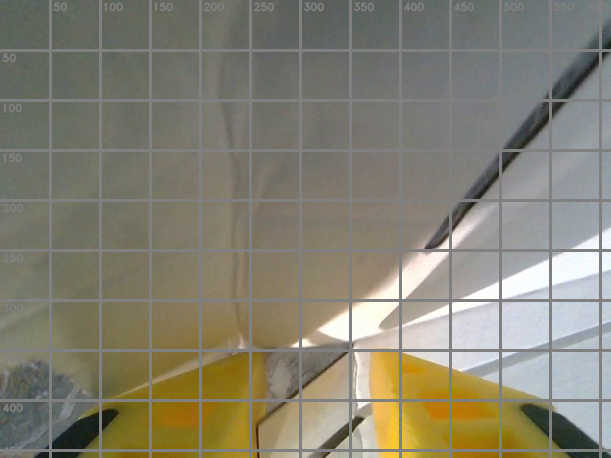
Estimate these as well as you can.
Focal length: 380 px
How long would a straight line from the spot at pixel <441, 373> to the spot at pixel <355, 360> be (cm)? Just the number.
3.4
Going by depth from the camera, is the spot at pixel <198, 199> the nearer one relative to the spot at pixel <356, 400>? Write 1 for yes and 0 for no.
1
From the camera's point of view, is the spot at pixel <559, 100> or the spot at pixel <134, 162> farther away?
spot at pixel <559, 100>
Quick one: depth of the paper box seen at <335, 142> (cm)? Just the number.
9.4
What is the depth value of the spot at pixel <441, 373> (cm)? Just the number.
7.4
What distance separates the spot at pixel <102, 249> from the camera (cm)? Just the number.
8.0
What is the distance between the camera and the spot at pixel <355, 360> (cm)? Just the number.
10.4
